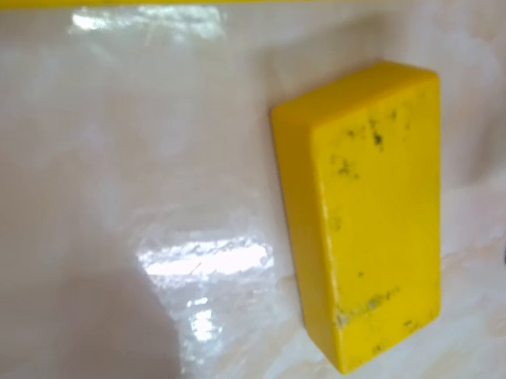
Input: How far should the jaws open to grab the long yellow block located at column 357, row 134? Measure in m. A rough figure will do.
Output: 0.03 m.
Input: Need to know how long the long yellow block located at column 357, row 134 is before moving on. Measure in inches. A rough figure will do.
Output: 2 in.
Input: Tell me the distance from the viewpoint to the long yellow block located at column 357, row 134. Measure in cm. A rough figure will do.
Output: 8 cm.
